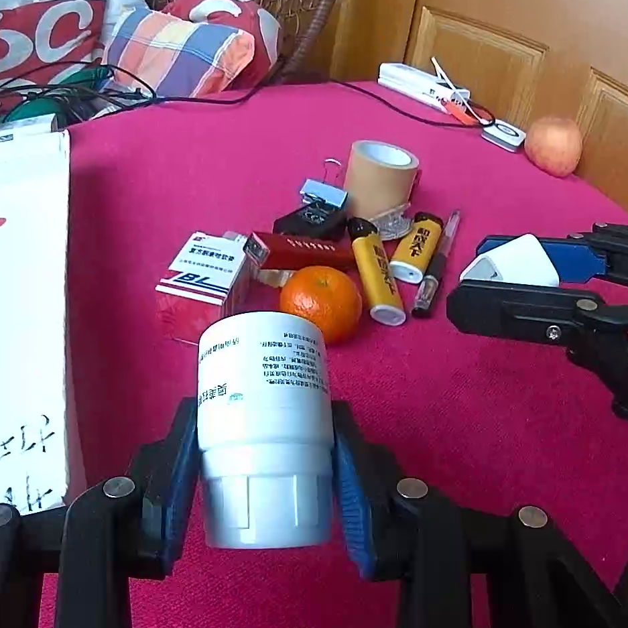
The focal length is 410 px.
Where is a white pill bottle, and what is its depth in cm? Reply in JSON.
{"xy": [261, 403], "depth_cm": 9.4}
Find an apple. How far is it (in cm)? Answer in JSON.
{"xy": [552, 142], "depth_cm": 39.4}
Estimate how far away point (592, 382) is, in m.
0.201
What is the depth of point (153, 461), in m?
0.089
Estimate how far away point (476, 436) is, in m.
0.174
